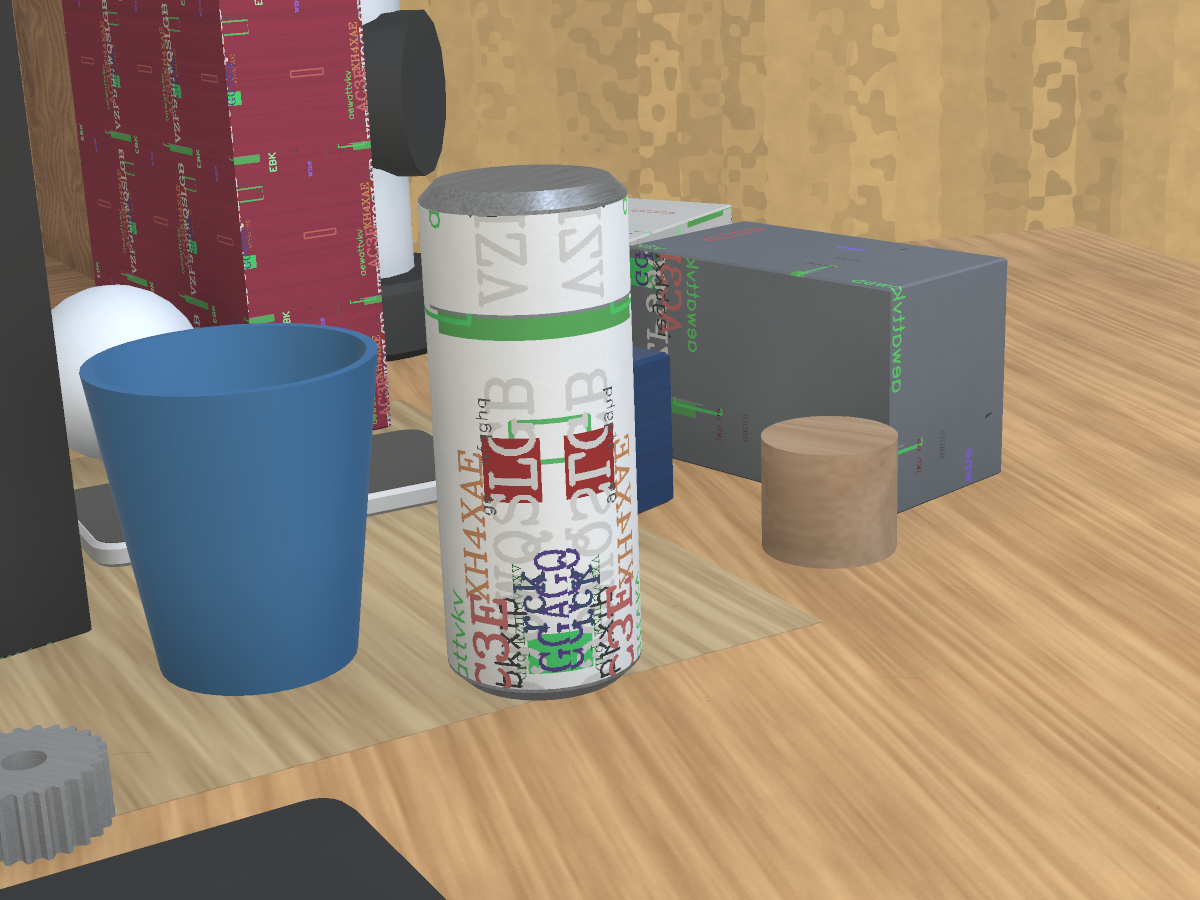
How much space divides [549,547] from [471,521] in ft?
0.070

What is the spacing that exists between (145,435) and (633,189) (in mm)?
3162

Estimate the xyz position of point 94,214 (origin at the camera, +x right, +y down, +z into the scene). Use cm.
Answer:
(-21.9, -10.2, 79.2)

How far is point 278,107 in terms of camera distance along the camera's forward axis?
0.672 m

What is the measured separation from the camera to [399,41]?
80.0 cm

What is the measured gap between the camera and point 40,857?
411mm

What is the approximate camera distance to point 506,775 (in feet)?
1.450

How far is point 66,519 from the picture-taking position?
52.5cm

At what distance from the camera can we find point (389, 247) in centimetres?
84.0

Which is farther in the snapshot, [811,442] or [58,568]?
[811,442]

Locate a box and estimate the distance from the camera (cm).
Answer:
(827, 345), 61.0 cm

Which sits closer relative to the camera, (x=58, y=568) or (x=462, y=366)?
(x=462, y=366)

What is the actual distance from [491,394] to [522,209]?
47mm

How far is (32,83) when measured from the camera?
68.58 inches

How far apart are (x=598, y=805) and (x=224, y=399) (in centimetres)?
13.6

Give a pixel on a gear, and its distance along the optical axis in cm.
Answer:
(52,792), 40.9 cm

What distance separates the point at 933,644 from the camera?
0.508m

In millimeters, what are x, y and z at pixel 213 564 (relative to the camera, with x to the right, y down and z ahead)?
(-100, 30, 474)

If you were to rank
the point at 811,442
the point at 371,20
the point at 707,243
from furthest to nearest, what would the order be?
the point at 371,20 > the point at 707,243 > the point at 811,442
